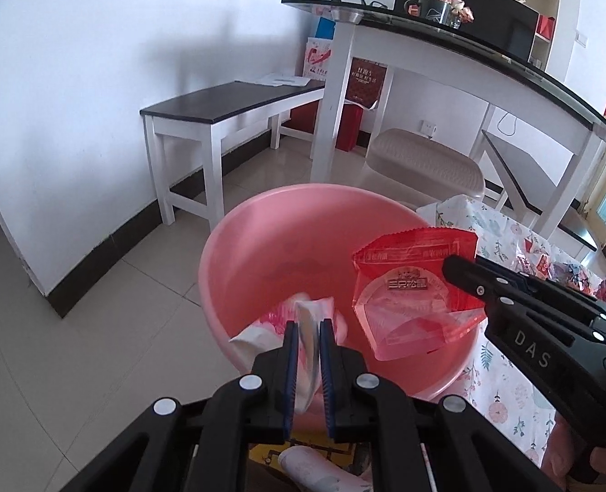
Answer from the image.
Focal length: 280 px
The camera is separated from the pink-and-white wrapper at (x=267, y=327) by 13 cm.
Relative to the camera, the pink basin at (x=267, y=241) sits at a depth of 29 cm.
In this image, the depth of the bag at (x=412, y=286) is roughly 17 cm.
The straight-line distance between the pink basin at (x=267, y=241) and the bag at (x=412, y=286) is 16 cm.
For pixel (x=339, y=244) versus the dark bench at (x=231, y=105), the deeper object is the dark bench at (x=231, y=105).
